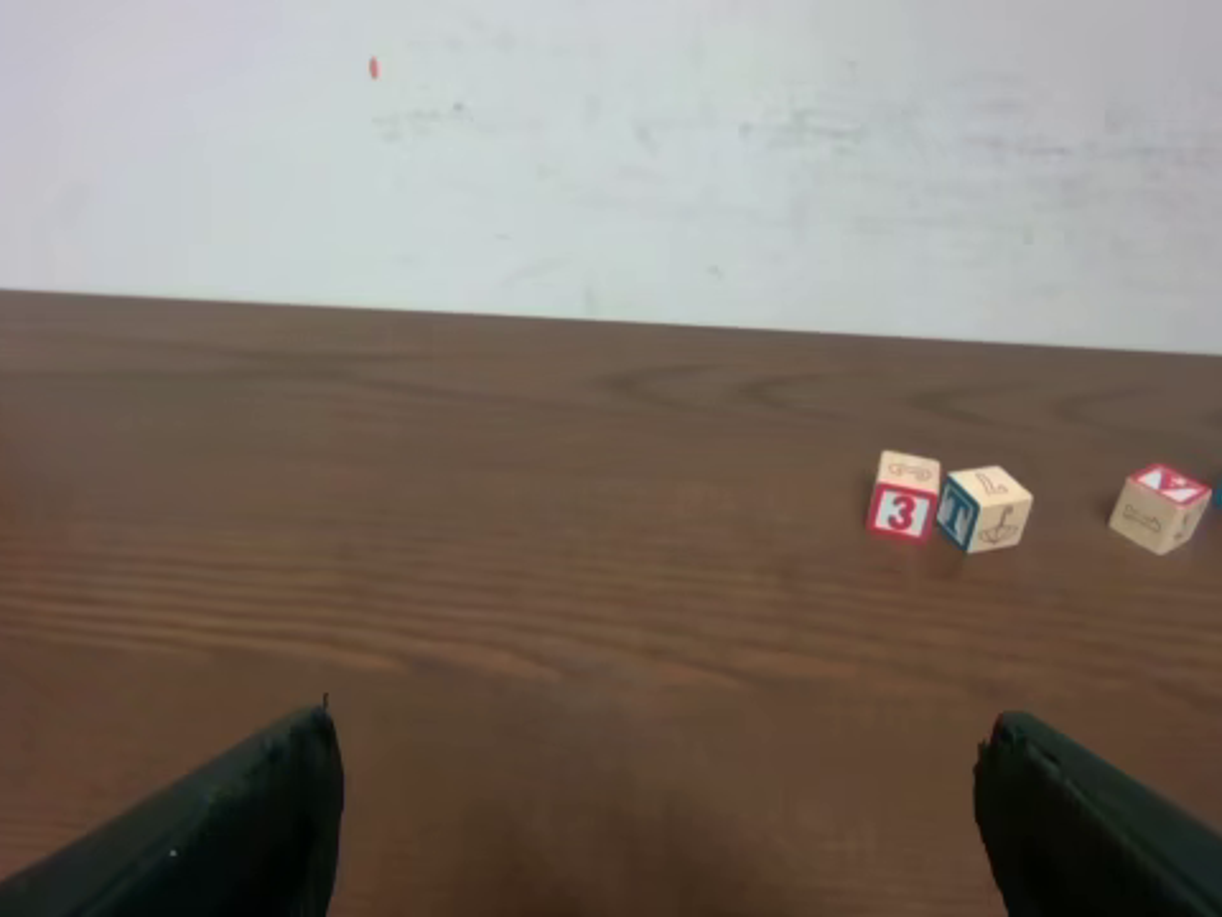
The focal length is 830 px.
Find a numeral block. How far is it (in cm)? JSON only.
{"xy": [1162, 500], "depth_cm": 39.6}
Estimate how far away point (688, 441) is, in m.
0.48
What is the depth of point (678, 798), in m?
0.28
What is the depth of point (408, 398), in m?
0.51
